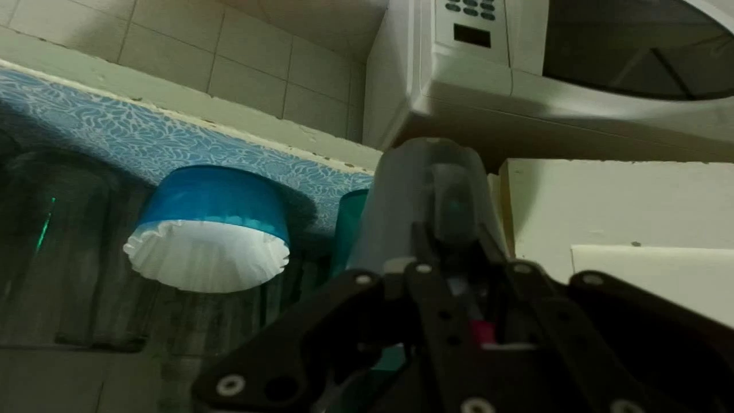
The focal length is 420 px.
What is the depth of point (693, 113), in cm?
43.5
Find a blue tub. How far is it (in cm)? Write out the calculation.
Location: (215, 194)
Edge pixels: (139, 219), (289, 240)
Apparent span = sqrt((289 - 139)^2 + (240 - 219)^2) = 151 px
Real span: about 10.7 cm
Distance from the camera = focal length * real span / apparent span = 420 * 10.7 / 151 = 29.8 cm
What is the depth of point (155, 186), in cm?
35.7
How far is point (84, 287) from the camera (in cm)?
30.5
